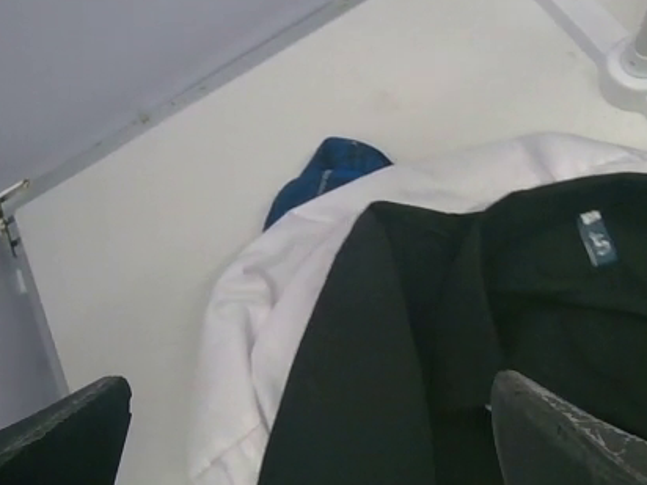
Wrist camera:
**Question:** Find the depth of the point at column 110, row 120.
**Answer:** The depth is 65.5 centimeters.

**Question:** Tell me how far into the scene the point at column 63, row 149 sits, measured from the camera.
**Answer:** Roughly 65.7 centimeters from the viewpoint.

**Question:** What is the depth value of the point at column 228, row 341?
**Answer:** Its depth is about 42.6 centimeters.

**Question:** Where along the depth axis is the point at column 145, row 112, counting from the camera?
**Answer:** Its depth is about 65.9 centimeters.

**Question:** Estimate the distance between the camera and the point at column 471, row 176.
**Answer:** Estimated at 43.5 centimeters.

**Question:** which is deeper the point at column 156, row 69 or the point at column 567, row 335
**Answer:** That would be the point at column 156, row 69.

